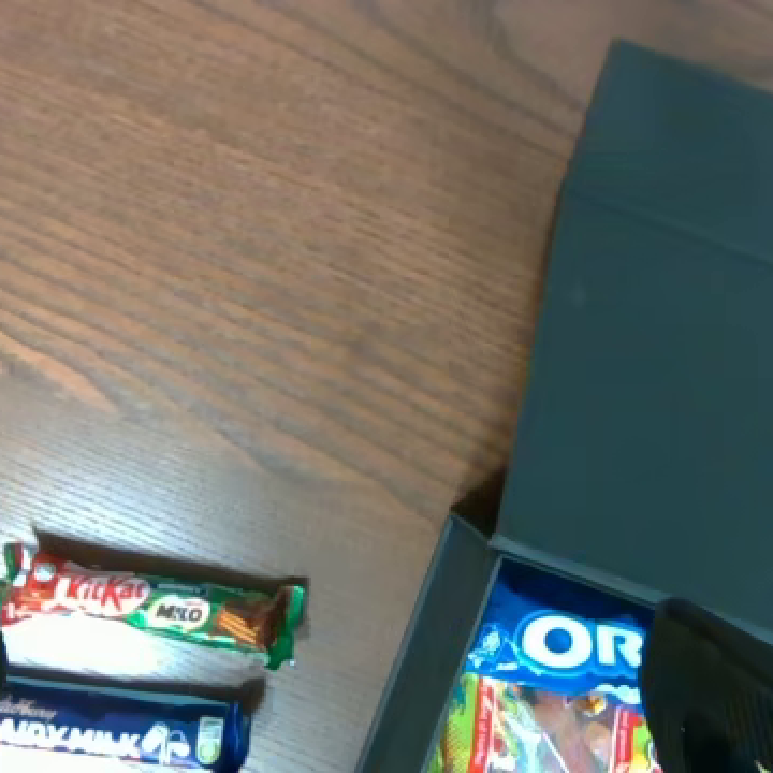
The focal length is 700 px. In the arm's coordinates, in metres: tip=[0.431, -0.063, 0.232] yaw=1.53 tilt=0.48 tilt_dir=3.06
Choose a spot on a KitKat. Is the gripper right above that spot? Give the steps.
KitKat: at (153, 604)
Where the gripper would land: (301, 469)
Error right in the image ≈ -0.066 m
Error up in the image ≈ -0.059 m
Image right, in the arm's axes = (cos(yaw), sin(yaw)) = (cos(1.53), sin(1.53)) = (0.041, 0.999)
Image up, in the arm's axes = (-sin(yaw), cos(yaw)) = (-0.999, 0.041)
Move = error right · image right + error up · image up = -0.066 · (0.041, 0.999) + (-0.059) · (-0.999, 0.041) = (0.056, -0.068) m
Goal = tip + move = (0.431, -0.063) + (0.056, -0.068) = (0.487, -0.131) m
Length of the move = √(0.056² + (-0.068)²) = 0.088 m
Lined up (within 0.02 m)? 0.088 ≥ 0.02, so no
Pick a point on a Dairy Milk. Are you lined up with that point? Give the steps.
Dairy Milk: at (108, 733)
Where the gripper would land: (301, 469)
Error right in the image ≈ -0.085 m
Error up in the image ≈ -0.117 m
Image right, in the arm's axes = (cos(yaw), sin(yaw)) = (cos(1.53), sin(1.53)) = (0.041, 0.999)
Image up, in the arm's axes = (-sin(yaw), cos(yaw)) = (-0.999, 0.041)
Move = error right · image right + error up · image up = -0.085 · (0.041, 0.999) + (-0.117) · (-0.999, 0.041) = (0.113, -0.090) m
Goal = tip + move = (0.431, -0.063) + (0.113, -0.090) = (0.544, -0.153) m
Length of the move = √(0.113² + (-0.090)²) = 0.144 m
Lined up (within 0.02 m)? 0.144 ≥ 0.02, so no
